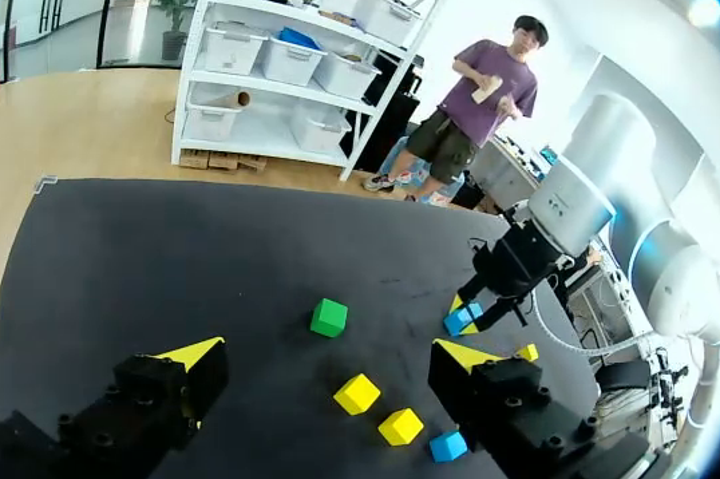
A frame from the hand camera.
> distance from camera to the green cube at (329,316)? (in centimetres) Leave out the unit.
29.4
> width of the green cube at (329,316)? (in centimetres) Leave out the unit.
3.9
